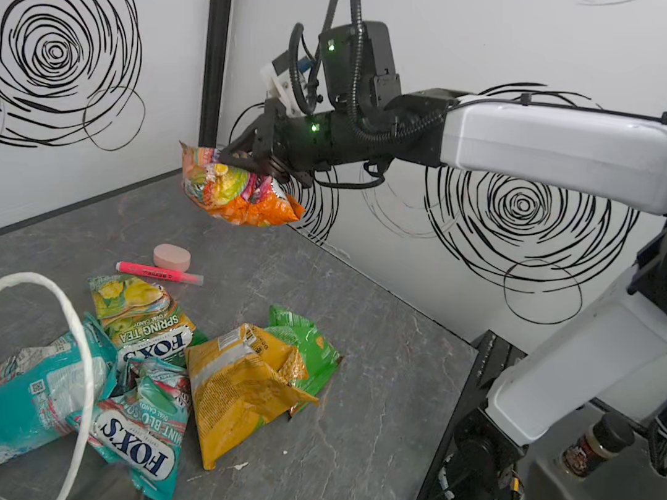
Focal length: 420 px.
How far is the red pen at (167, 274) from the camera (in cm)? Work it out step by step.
Actual size ≈ 13.4 cm
Opposite edges: (115, 266), (202, 281)
Size in the image = √((202 - 115)² + (281 - 266)²) = 88 px
Depth = focal length · actual size / size in the image = 420 · 13.4 / 88 = 64.0 cm
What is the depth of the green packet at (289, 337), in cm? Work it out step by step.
Actual size ≈ 12.0 cm
Opposite edges: (269, 314), (327, 382)
Size in the image = √((327 - 269)² + (382 - 314)²) = 89 px
Depth = focal length · actual size / size in the image = 420 · 12.0 / 89 = 56.6 cm
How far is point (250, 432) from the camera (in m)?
0.498
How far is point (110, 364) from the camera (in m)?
0.494
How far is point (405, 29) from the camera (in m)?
0.669
